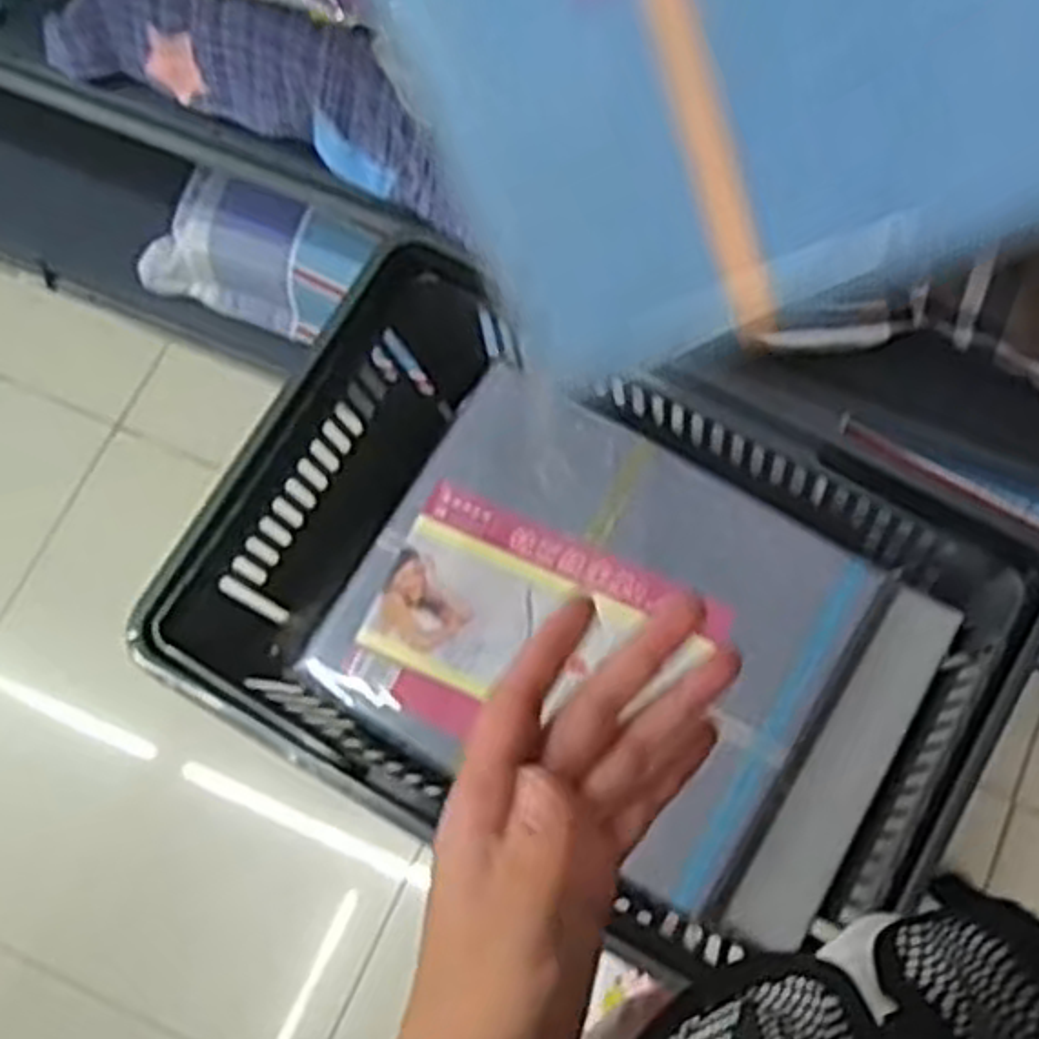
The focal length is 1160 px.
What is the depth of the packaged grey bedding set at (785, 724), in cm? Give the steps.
Opposite edges: (390, 516), (875, 797)
Real span ≈ 35.5 cm
Span in the image = √((875 - 390)² + (797 - 516)²) = 561 px
Depth = focal length × real span / span in the image = 1160 × 35.5 / 561 = 73.4 cm
